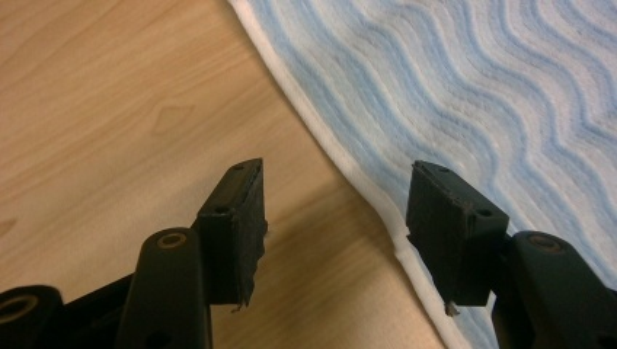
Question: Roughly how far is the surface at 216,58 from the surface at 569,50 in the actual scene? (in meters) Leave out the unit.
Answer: 0.173

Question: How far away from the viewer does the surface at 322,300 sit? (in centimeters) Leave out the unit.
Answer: 12.5

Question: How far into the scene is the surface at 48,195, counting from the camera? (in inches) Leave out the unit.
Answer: 5.2

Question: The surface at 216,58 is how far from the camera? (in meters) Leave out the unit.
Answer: 0.150

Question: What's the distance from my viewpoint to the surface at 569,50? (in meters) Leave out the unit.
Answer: 0.154

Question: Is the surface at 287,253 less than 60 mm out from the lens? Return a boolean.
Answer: false

